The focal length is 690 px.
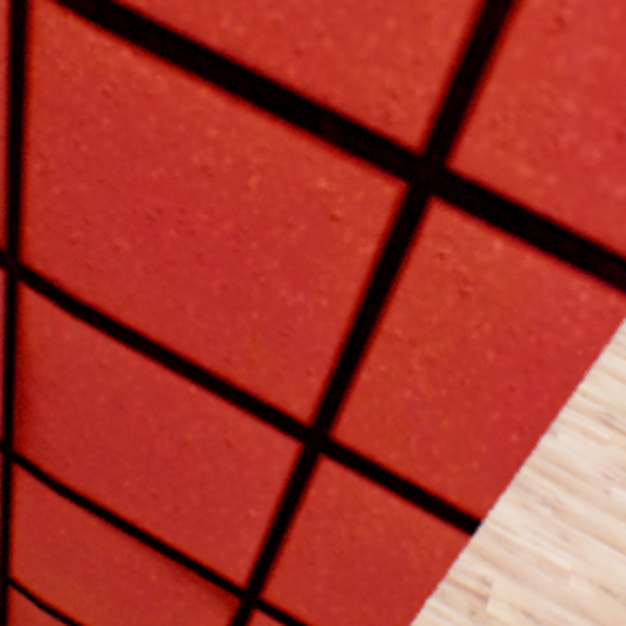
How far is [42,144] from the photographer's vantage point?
1.33 ft

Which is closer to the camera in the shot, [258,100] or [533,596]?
[258,100]

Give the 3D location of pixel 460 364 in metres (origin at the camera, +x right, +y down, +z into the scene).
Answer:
(0.08, 0.03, 0.35)

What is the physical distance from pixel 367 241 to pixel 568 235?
98 millimetres

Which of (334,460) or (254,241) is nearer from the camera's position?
(254,241)

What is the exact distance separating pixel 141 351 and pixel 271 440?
3.9 inches

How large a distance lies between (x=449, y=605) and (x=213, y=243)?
413 cm

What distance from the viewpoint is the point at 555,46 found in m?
0.25

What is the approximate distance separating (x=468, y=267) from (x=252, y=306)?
0.43 feet

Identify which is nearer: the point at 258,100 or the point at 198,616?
the point at 258,100

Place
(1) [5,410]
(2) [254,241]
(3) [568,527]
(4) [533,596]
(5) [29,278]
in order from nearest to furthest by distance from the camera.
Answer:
(2) [254,241] < (5) [29,278] < (1) [5,410] < (4) [533,596] < (3) [568,527]

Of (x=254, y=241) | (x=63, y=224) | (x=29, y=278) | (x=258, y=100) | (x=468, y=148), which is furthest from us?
(x=29, y=278)

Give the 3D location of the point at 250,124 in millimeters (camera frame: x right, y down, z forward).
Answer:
(-28, -91, 332)

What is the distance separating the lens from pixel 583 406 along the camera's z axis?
5.50 metres

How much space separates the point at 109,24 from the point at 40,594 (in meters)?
0.57

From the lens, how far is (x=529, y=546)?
14.6 feet

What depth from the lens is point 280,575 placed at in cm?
53

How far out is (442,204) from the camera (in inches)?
12.1

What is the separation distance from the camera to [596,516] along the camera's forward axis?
4.73 m

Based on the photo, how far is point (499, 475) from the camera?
1.26 feet

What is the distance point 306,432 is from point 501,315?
159 millimetres

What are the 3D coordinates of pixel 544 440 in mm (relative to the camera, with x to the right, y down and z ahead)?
(1765, 954, 5129)

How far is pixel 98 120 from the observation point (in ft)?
1.23
